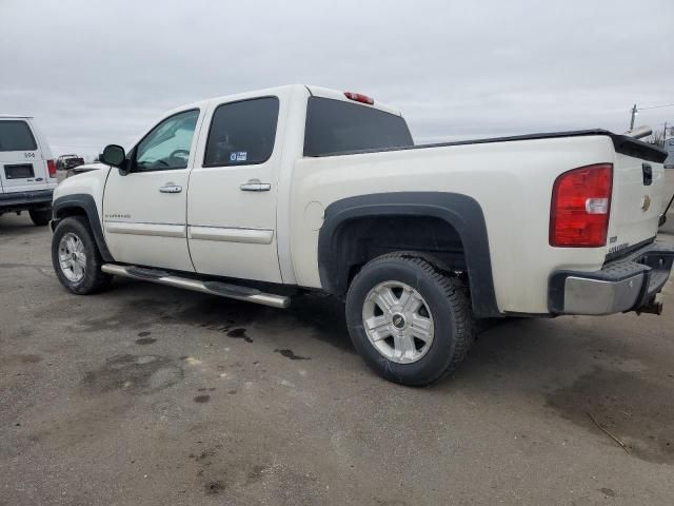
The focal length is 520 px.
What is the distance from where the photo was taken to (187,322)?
15.1 ft

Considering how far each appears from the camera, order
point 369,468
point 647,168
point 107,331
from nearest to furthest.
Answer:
point 369,468 → point 647,168 → point 107,331

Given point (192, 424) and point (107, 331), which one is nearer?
point (192, 424)

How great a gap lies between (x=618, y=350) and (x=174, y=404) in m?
3.16

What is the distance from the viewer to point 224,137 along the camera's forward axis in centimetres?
414

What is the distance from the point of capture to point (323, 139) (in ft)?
12.7

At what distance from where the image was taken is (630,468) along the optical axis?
2422 millimetres

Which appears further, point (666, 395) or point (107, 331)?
point (107, 331)

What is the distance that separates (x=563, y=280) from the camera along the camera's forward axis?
102 inches

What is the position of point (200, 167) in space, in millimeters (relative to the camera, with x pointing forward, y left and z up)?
(4188, 1094, 689)

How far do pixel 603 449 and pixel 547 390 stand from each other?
2.24ft

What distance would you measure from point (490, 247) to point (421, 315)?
645 mm

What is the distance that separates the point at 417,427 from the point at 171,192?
2.79 metres

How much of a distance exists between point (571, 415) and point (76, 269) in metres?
4.95

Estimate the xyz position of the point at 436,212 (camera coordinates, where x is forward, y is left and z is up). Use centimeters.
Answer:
(289, -55, 22)

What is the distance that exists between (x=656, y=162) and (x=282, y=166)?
8.02 feet

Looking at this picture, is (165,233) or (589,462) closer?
(589,462)

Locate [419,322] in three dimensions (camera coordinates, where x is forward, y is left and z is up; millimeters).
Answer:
(3137, -497, -415)

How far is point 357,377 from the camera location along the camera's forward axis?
3.42m

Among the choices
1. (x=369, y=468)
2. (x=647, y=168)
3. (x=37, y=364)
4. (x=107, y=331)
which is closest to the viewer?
(x=369, y=468)

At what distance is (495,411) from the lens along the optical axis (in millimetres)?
2977

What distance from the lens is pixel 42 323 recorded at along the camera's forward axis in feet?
15.1

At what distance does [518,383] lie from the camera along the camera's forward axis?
3.36 m
